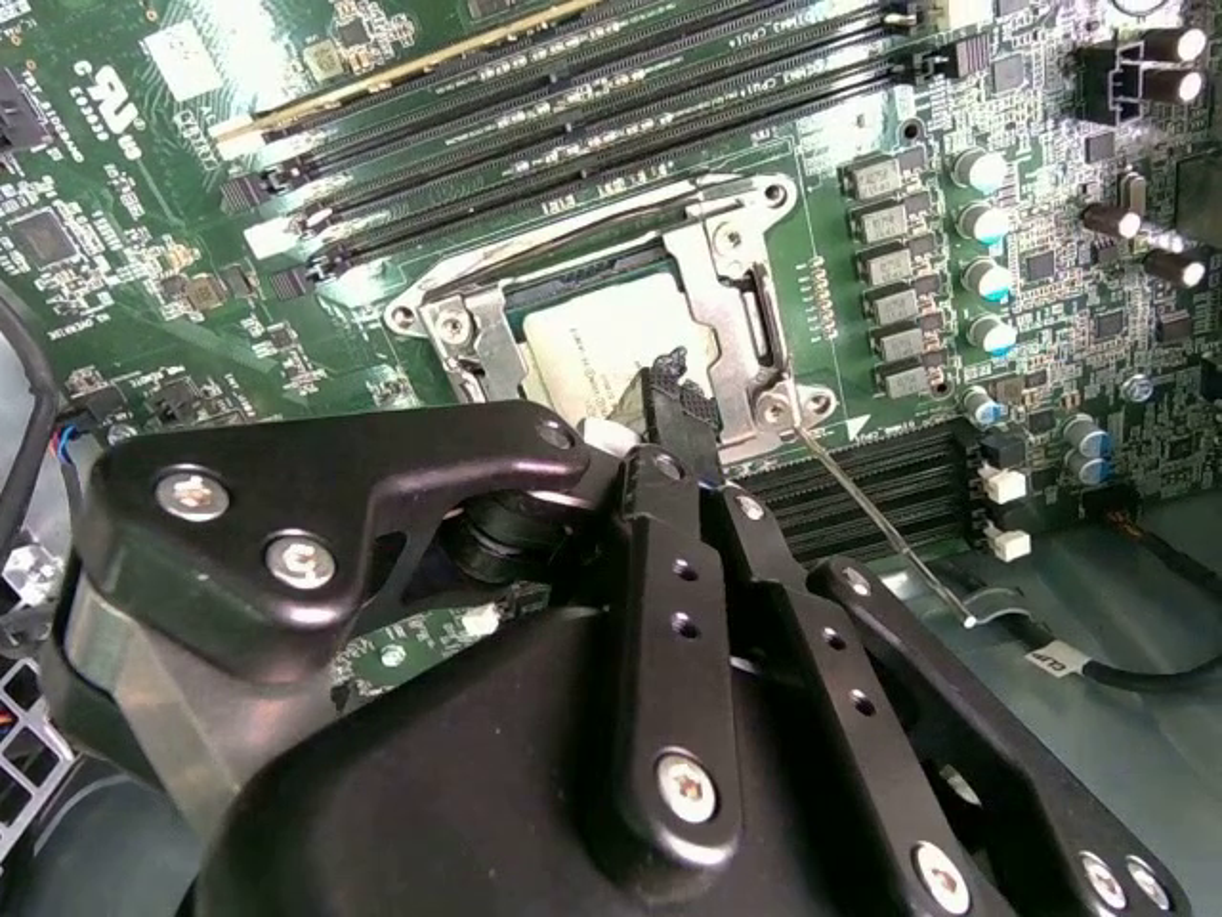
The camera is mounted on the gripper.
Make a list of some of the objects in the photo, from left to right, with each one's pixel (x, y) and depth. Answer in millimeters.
black RAM slot: [923, 480]; 210 mm
green motherboard: [963, 245]; 180 mm
silver capacitor: [978, 405]; 193 mm
silver capacitor: [982, 170]; 165 mm
white plastic connector: [1001, 486]; 191 mm
white plastic connector: [1009, 547]; 201 mm
black cable: [1032, 635]; 198 mm
silver capacitor: [1081, 432]; 200 mm
silver capacitor: [1087, 470]; 202 mm
black cylindrical capacitor: [1110, 220]; 169 mm
black cylindrical capacitor: [1159, 85]; 154 mm
black cylindrical capacitor: [1177, 270]; 174 mm
black cylindrical capacitor: [1182, 44]; 149 mm

